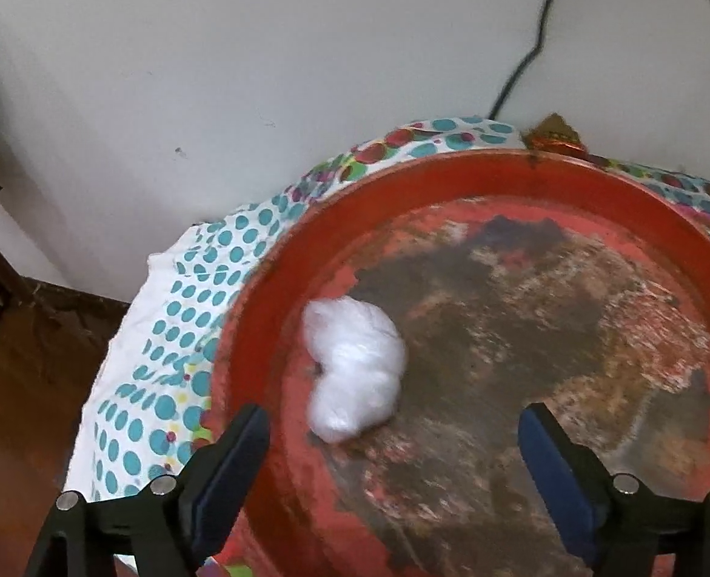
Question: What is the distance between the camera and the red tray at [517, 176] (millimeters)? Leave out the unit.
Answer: 255

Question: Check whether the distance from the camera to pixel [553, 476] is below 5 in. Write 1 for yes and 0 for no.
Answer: 1

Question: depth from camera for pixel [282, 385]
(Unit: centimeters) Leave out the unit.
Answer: 20.2

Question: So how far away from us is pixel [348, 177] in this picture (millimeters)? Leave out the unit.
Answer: 308

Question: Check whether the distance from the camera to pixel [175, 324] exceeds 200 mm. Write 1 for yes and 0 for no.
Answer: 1

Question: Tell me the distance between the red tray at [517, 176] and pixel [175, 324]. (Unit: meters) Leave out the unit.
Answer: 0.437

